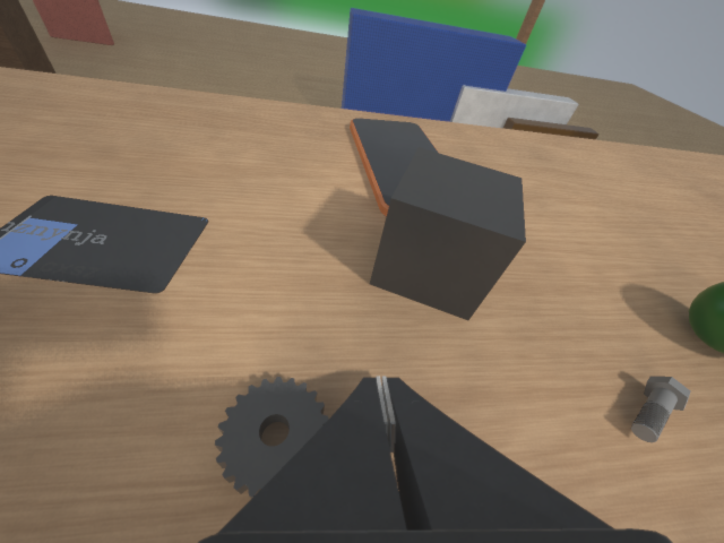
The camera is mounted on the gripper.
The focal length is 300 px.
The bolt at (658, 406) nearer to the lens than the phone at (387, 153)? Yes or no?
yes

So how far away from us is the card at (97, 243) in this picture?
The camera is 14.4 cm from the card at (97, 243).

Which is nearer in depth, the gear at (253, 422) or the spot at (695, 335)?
It looks like the gear at (253, 422) is nearer.

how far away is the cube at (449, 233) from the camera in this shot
Somewhere near 11.7 cm.

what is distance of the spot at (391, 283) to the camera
14.7 cm or so.

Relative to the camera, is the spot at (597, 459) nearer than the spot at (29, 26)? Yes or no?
yes

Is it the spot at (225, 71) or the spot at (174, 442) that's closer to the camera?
Closer: the spot at (174, 442)

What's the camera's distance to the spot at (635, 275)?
Close to 19.1 cm.

